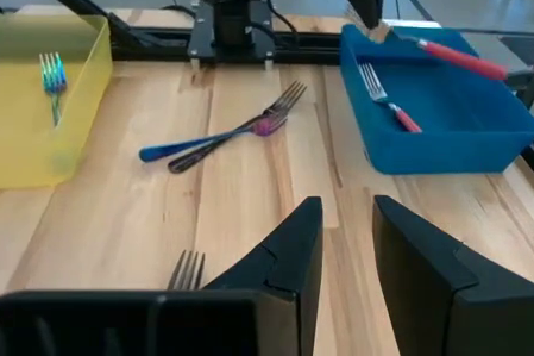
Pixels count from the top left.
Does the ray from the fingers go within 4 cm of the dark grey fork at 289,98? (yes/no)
no
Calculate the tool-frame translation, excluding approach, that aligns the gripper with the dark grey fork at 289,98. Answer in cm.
4.6 cm to the left, then 6.9 cm down
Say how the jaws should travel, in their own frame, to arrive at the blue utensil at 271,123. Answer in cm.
6.4 cm to the left, then 8.5 cm down, then 35.5 cm forward
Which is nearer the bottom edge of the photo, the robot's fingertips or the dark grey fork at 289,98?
the robot's fingertips
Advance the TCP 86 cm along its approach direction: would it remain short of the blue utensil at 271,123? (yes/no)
no
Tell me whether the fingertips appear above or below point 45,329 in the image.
above
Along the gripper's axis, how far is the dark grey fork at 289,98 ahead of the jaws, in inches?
approx. 16.4 in
